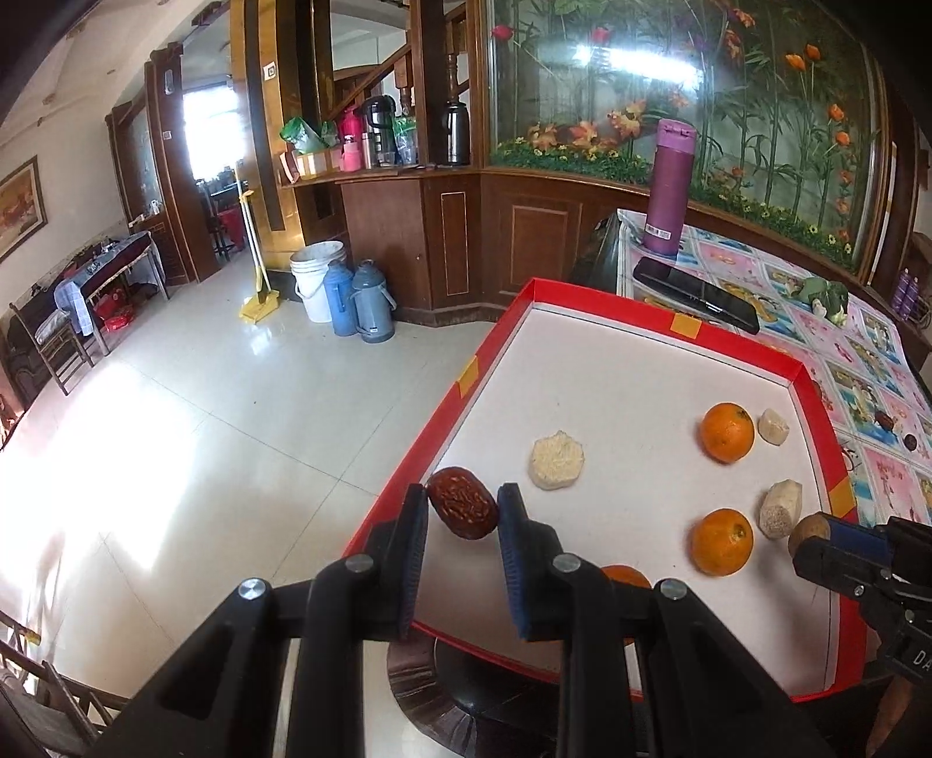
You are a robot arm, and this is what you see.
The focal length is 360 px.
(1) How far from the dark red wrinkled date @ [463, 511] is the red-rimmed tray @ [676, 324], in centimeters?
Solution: 23.8 centimeters.
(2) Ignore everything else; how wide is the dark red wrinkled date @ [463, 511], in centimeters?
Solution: 1.9 centimeters.
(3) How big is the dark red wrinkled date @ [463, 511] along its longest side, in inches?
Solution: 1.1 inches.
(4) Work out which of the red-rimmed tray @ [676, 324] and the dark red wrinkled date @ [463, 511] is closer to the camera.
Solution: The dark red wrinkled date.
